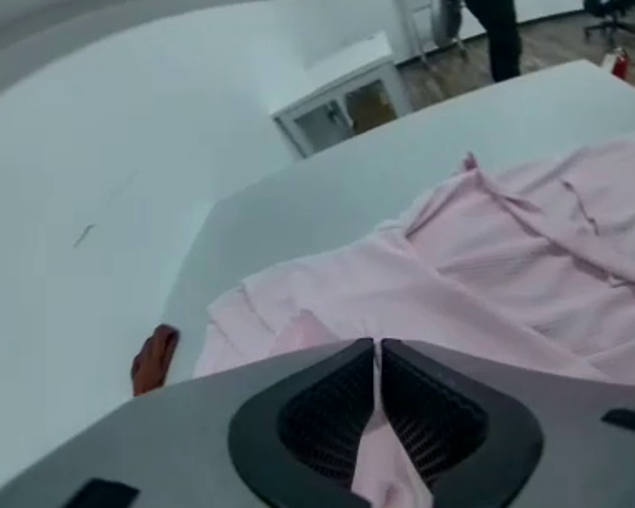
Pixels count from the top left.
(1) Does the spot at pixel column 404, row 114 lie farther from the camera than the spot at pixel column 475, row 179? Reply YES or NO.
Solution: YES.
(2) Depth order question: does the spot at pixel column 245, row 337 come after the spot at pixel column 167, row 225 going away from the camera? Reply YES or NO.
Solution: NO.
(3) Which is closer: the spot at pixel column 564, row 232, the spot at pixel column 575, row 127?
Solution: The spot at pixel column 564, row 232.
(4) Taking depth into account, what's the distance between the spot at pixel column 404, row 114 and the spot at pixel column 167, row 225?
Solution: 980mm.
(5) Say the depth of the spot at pixel column 197, row 99.
Solution: 721mm.
(6) What's the 3D distance the spot at pixel column 564, row 232 to the spot at pixel column 575, row 127?
Solution: 208mm.
